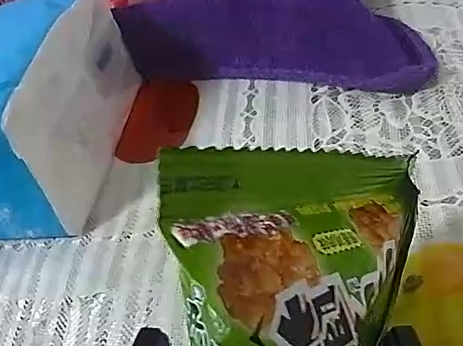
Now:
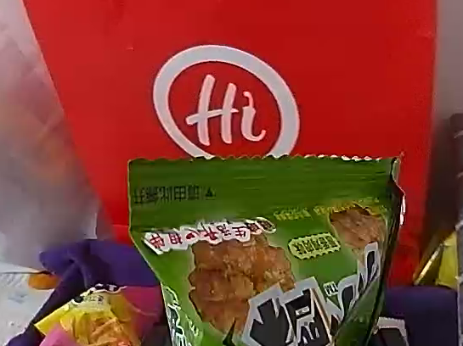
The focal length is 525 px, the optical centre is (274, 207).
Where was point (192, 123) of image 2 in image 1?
out of view
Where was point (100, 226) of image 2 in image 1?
out of view
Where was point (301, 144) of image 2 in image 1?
out of view
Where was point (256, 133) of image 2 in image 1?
out of view
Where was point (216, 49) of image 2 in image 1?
out of view
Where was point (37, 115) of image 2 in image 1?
out of view
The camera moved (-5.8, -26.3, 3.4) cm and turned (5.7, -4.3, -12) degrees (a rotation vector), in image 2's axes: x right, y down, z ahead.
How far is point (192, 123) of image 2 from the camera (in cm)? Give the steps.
Same point in image 1: out of view, so can't triangulate
Estimated depth ≈ 29.3 cm
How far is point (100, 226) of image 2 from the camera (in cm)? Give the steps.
Same point in image 1: out of view, so can't triangulate
Estimated depth ≈ 40.9 cm
